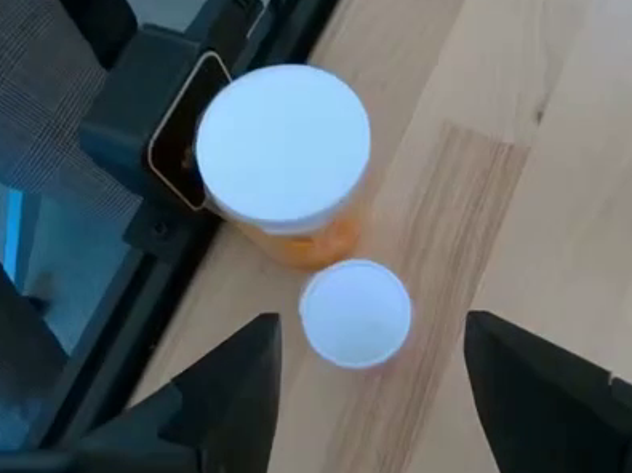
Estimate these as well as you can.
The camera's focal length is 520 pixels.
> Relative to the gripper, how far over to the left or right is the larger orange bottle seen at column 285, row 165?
Left by 0.9 inches
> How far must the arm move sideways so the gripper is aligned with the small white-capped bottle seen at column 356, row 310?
Left by 0.2 inches
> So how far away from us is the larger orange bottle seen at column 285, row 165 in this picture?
~5.2 inches
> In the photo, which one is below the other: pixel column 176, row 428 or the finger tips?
Pixel column 176, row 428
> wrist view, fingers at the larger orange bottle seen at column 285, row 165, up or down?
Up
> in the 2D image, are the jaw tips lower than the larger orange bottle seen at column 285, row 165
Yes
